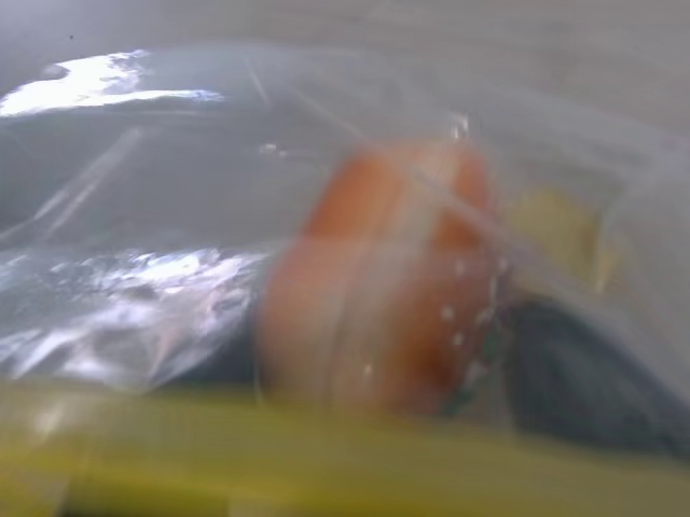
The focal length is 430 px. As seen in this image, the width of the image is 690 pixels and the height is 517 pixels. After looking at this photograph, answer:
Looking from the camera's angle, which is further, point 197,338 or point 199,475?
point 197,338

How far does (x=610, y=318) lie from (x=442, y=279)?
0.03 meters

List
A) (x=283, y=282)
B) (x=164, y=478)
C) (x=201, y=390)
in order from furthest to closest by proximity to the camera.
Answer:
(x=283, y=282)
(x=201, y=390)
(x=164, y=478)

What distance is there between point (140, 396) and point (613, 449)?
0.07 meters

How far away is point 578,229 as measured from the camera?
0.317 feet

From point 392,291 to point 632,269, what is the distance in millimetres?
53

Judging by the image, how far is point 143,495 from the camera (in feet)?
0.14

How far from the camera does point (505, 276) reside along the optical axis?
9.4cm

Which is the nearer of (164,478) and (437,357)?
(164,478)

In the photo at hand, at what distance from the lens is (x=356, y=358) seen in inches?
3.08

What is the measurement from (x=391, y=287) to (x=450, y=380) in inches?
1.08

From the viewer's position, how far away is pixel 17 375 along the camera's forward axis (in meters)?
0.08

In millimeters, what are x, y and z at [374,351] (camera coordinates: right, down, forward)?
(7, 17, 79)

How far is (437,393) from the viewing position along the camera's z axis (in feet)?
0.24

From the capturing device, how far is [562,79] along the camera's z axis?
0.17 m

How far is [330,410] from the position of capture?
70 mm

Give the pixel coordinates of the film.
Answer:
(388,280)

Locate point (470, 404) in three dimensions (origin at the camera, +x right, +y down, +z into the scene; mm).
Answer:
(22, 25, 72)
